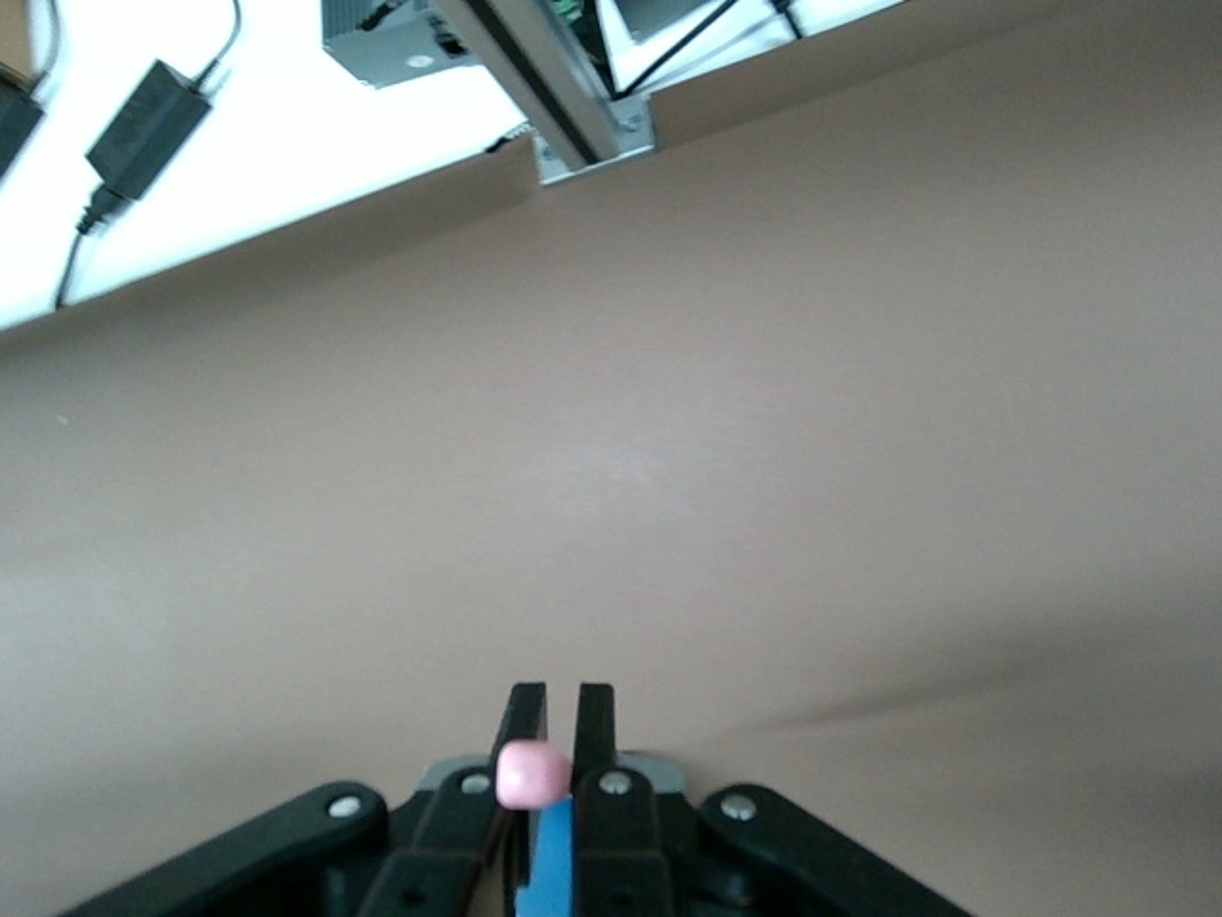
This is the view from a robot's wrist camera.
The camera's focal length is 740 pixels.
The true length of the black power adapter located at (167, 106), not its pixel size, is 11 cm.
